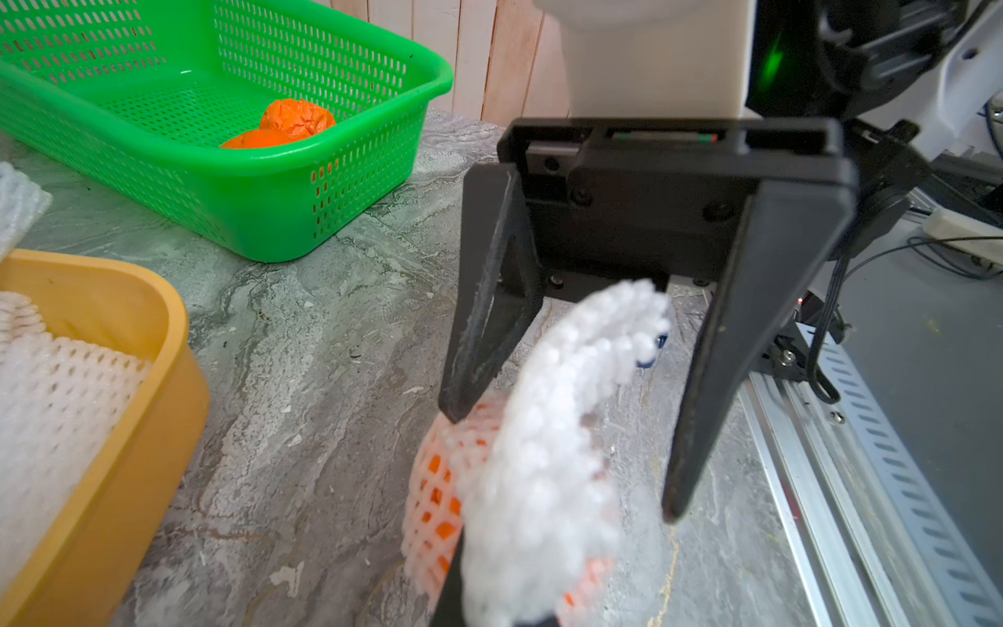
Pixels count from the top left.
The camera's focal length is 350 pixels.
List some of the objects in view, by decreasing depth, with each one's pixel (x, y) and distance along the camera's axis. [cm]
- green plastic basket: [139, 98]; 35.4 cm
- orange fruit: [299, 119]; 28.3 cm
- orange in foam net: [284, 122]; 27.8 cm
- yellow plastic bin: [82, 567]; 10.9 cm

